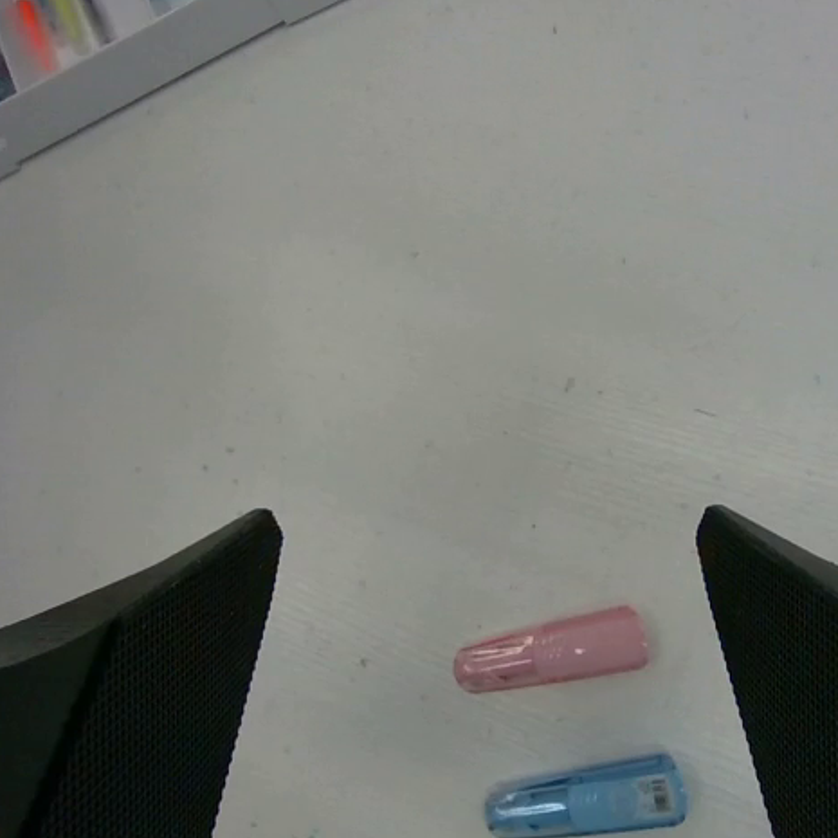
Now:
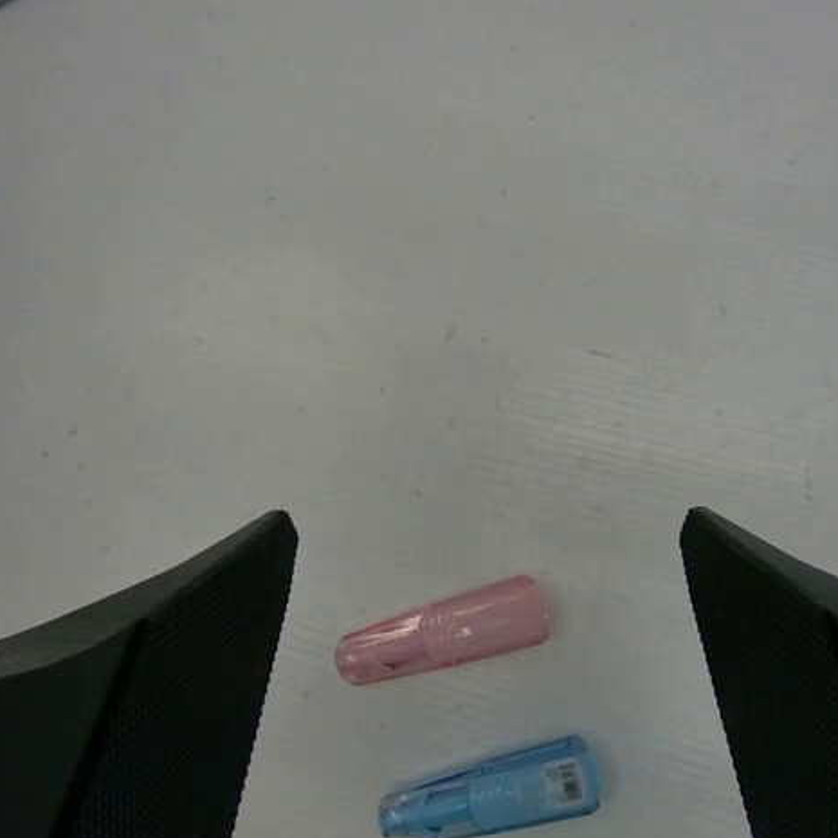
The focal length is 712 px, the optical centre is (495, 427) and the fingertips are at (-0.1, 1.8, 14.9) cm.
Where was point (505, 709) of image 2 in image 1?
[602, 725]
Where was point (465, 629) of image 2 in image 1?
[573, 650]
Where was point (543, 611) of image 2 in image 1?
[642, 640]
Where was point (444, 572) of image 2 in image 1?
[554, 598]
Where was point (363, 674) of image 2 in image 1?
[477, 684]
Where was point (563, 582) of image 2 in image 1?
[661, 615]
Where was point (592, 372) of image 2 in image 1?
[695, 428]
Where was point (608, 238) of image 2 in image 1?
[716, 309]
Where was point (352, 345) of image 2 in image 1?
[480, 390]
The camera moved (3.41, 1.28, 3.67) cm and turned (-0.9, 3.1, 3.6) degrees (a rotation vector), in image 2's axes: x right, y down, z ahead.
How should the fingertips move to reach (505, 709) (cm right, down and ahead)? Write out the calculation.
Match in image 1: (602, 725)
Lens distortion: small
Corrected for the turn = (602, 725) rotated by (0.9, -3.1, -3.6) degrees = (580, 704)
Shift in x = 580 - 505 = 75 px
Pixels from centre = 580 - 495 = 85 px
Depth = (focal length * move right - pixels from centre * move ahead) / shift = (712 * 3.41 - 85 * 3.67) / 75 = (2427.92 - 311.95) / 75 = 2115.97 / 75 = 28.2 cm
Right of the camera = (x - centre x) * depth / focal length = (505 - 495) * 28.2 / 712 = 0.4 cm
Down from the camera = (y - centre y) * depth / focal length = (709 - 427) * 28.2 / 712 = 11.2 cm
Offset = (right, down, depth) - fingertips = (0.4, 11.2, 28.2) - (-0.1, 1.8, 14.9) = (0.5, 9.4, 13.3) cm
Between the fingers? no
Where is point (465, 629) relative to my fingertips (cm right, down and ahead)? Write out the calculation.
Match in image 1: (573, 650)
Lens distortion: small
Corrected for the turn = (573, 650) rotated by (0.9, -3.1, -3.6) degrees = (547, 633)
Shift in x = 547 - 465 = 82 px
Pixels from centre = 547 - 495 = 52 px
Depth = (focal length * move right - pixels from centre * move ahead) / shift = (712 * 3.41 - 52 * 3.67) / 82 = (2427.92 - 190.84) / 82 = 2237.08 / 82 = 27.3 cm
Right of the camera = (x - centre x) * depth / focal length = (465 - 495) * 27.3 / 712 = -1.2 cm
Down from the camera = (y - centre y) * depth / focal length = (629 - 427) * 27.3 / 712 = 7.7 cm
Offset = (right, down, depth) - fingertips = (-1.2, 7.7, 27.3) - (-0.1, 1.8, 14.9) = (-1.1, 5.9, 12.4) cm
Between the fingers? no
